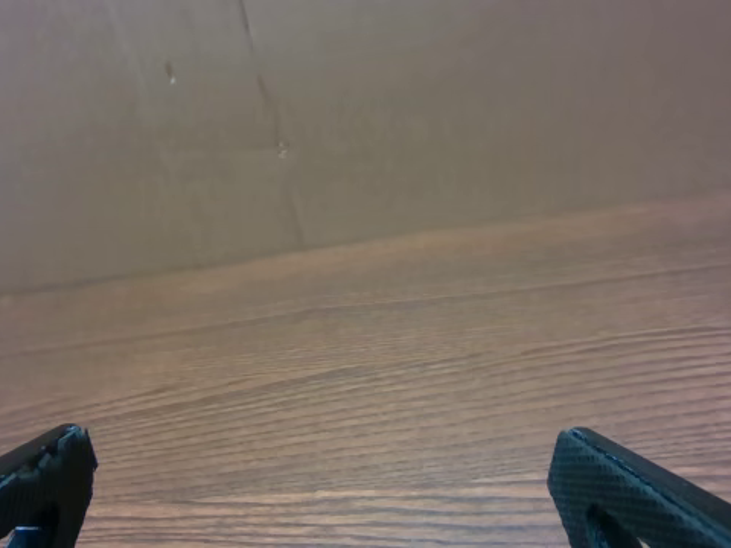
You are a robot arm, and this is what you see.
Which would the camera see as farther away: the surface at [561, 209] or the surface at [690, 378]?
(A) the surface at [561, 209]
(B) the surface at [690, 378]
A

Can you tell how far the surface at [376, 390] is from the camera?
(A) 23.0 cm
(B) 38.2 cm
B

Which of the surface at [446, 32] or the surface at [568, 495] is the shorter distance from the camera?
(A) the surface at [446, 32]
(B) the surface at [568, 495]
B

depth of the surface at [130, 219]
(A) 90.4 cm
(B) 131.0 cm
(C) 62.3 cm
C

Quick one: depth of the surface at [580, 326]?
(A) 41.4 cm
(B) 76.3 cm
A

